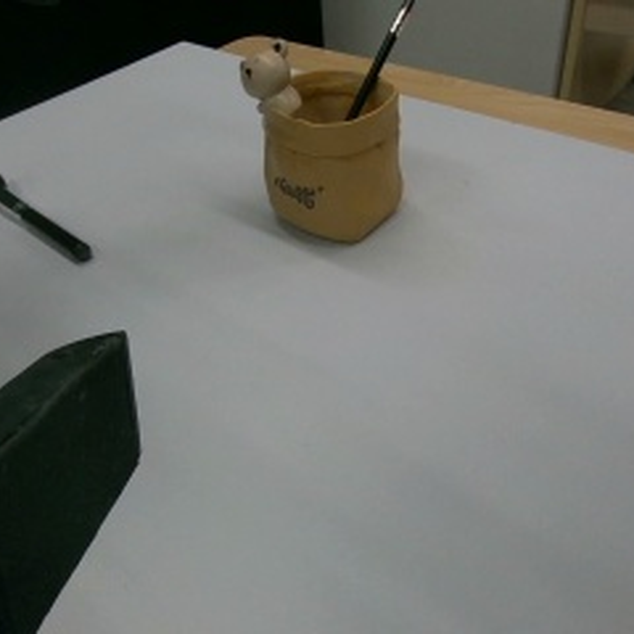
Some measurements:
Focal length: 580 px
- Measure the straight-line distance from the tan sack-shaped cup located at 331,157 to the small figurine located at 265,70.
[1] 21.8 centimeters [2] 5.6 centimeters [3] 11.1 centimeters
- 2
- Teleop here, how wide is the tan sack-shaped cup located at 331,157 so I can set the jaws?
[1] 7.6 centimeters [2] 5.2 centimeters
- 1
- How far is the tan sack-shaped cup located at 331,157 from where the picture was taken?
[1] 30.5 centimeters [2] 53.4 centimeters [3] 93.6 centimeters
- 1
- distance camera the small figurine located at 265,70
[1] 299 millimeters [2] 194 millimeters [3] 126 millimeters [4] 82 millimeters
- 1
